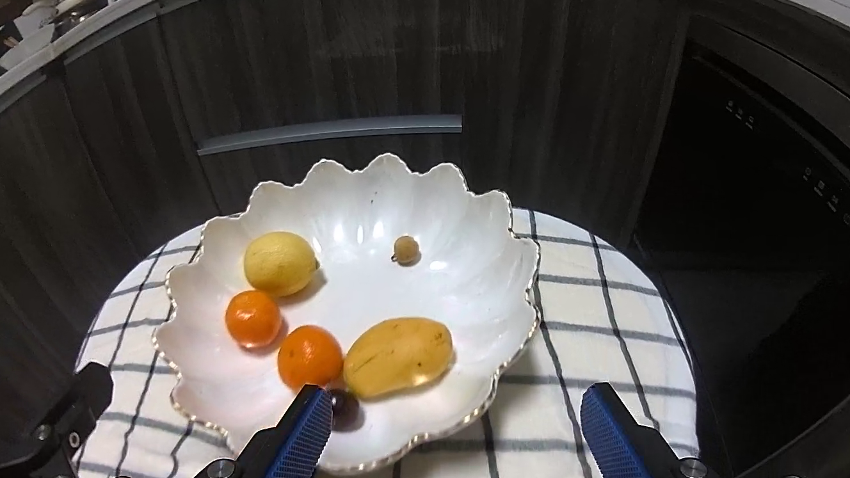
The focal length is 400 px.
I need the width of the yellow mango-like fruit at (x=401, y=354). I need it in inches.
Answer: 1.8 in
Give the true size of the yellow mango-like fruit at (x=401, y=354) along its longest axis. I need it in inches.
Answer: 2.9 in
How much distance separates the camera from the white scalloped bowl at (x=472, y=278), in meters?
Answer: 0.319 m
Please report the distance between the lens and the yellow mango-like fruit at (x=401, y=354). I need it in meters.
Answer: 0.246 m
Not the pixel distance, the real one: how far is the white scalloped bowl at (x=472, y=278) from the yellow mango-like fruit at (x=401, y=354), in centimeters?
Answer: 9.9 cm
